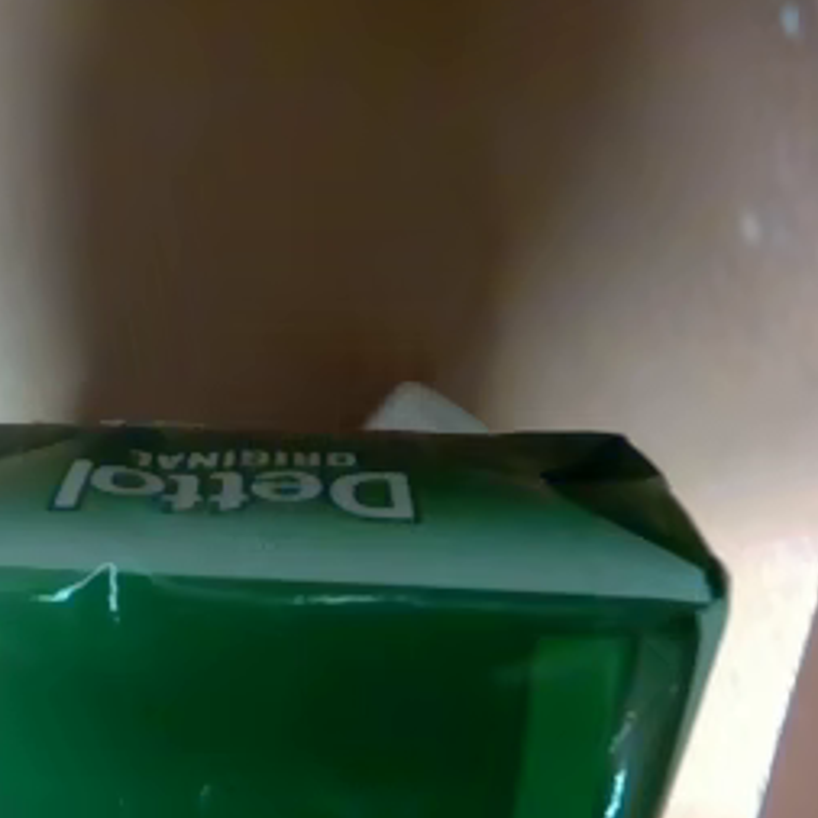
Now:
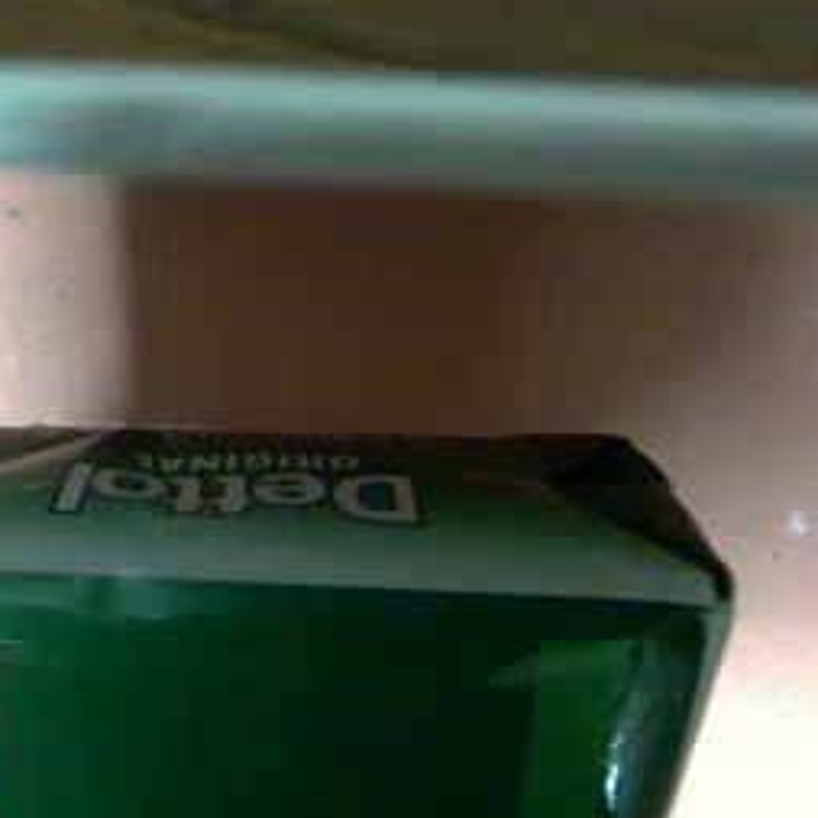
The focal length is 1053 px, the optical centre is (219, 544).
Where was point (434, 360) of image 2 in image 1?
[380, 51]
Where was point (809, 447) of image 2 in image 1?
[763, 143]
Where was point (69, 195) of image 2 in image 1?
out of view
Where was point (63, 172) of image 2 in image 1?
out of view
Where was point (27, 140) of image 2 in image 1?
out of view
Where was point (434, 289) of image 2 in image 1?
out of view
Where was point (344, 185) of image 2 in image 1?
out of view
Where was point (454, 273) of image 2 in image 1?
out of view
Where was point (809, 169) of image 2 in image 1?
out of view
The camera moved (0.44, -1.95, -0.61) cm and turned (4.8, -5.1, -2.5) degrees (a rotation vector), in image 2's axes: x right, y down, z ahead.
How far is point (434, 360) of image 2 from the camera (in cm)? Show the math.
Match in image 1: (380, 51)
Lens distortion: small
Without the rotation = (380, 51) rotated by (-4.8, 5.1, 2.5) degrees = (489, 156)
Disparity in y = 156 - 360 = -204 px
Pixels from centre = 156 - 544 = -388 px
Depth = (focal length * move down - pixels from centre * move ahead) / disparity = (1053 * (-1.95) - (-388) * (-0.61)) / (-204) = (-2053.35 - 236.68) / (-204) = -2290.03 / (-204) = 11.2 cm
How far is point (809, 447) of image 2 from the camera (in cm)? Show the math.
Match in image 1: (763, 143)
Lens distortion: small
Without the rotation = (763, 143) rotated by (-4.8, 5.1, 2.5) degrees = (886, 250)
Disparity in y = 250 - 447 = -197 px
Pixels from centre = 250 - 544 = -294 px
Depth = (focal length * move down - pixels from centre * move ahead) / disparity = (1053 * (-1.95) - (-294) * (-0.61)) / (-197) = (-2053.35 - 179.34) / (-197) = -2232.69 / (-197) = 11.3 cm
